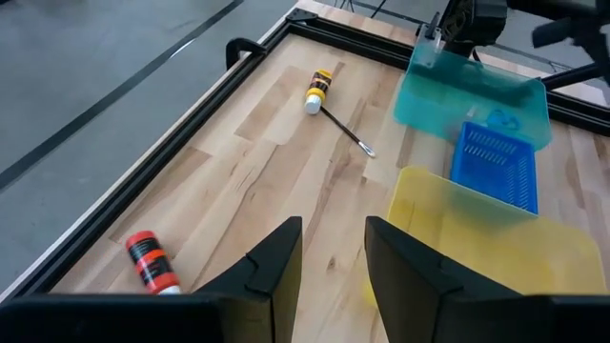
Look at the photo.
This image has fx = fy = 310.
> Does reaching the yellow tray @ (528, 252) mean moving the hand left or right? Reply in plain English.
The answer is right.
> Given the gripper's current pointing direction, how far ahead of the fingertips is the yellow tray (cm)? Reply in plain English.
27.1 centimetres more.
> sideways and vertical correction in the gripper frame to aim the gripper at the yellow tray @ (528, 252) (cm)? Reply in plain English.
You'd move 29.9 centimetres right and 19.3 centimetres down.
